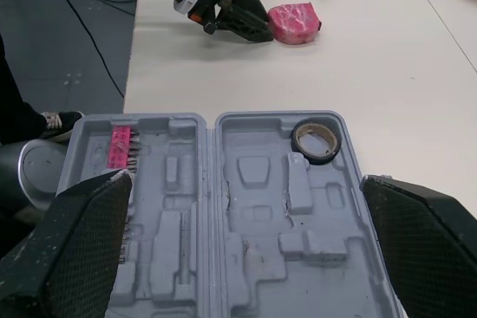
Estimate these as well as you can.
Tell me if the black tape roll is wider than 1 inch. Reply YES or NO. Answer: YES
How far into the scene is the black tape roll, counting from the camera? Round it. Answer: 12 inches
